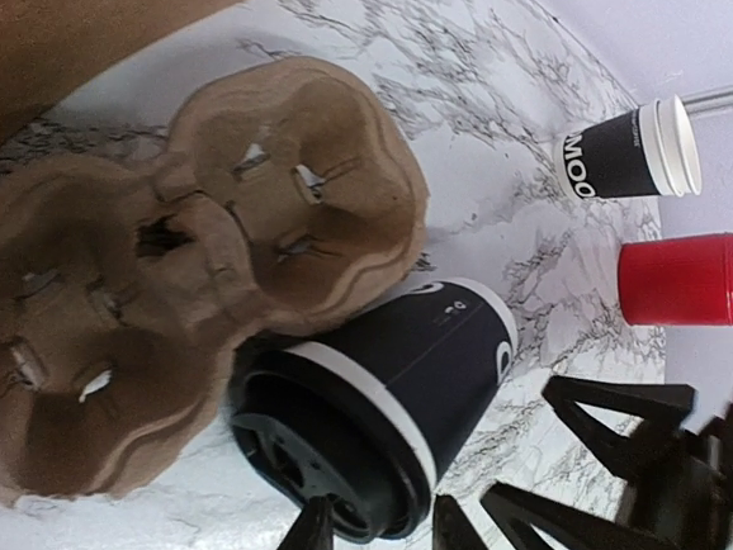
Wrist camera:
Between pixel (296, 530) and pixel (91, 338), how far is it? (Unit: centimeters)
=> It's about 11.8cm.
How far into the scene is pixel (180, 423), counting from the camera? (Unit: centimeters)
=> Around 12.5cm.
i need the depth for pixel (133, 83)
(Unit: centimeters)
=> 16.0cm.
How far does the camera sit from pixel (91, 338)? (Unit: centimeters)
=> 14.3cm or so.
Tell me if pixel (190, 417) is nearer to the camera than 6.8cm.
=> no
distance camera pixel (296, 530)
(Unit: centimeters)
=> That's 7.5cm.
